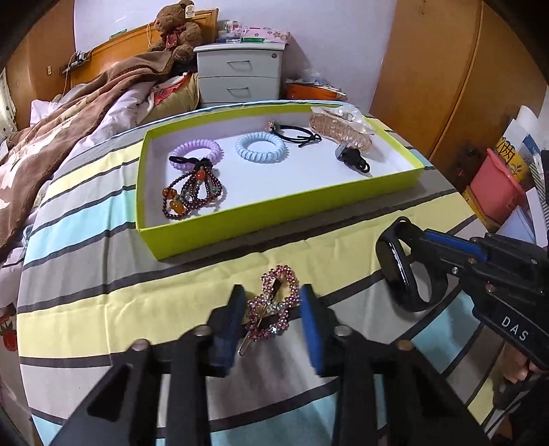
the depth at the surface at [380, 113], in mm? It's about 1002 mm away.
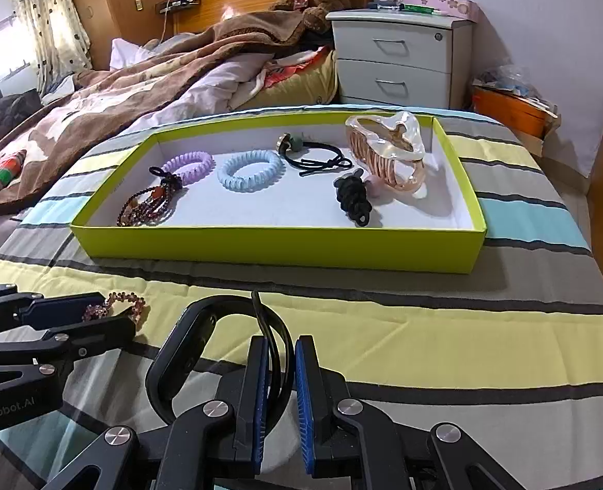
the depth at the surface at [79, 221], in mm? It's about 203 mm away.
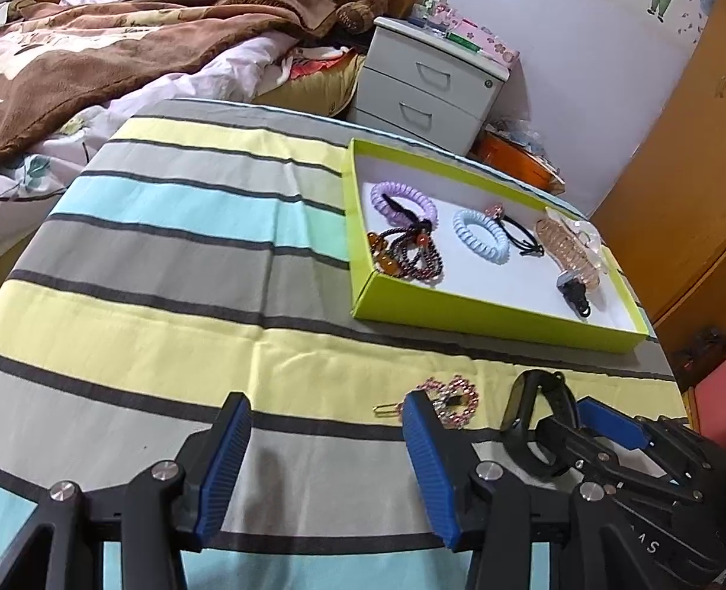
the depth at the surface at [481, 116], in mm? It's about 902 mm away.
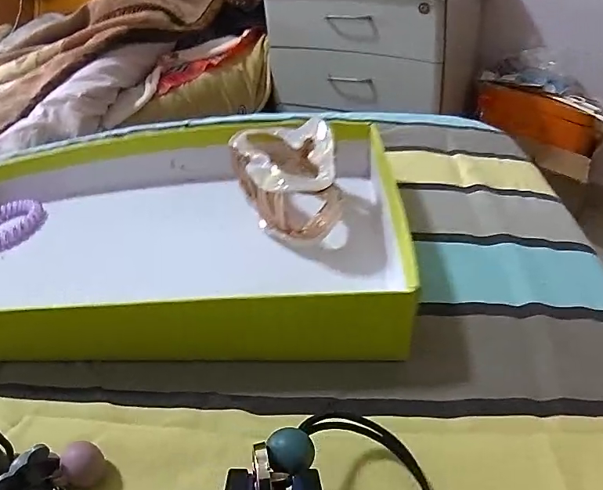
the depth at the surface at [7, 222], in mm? It's about 275 mm away.
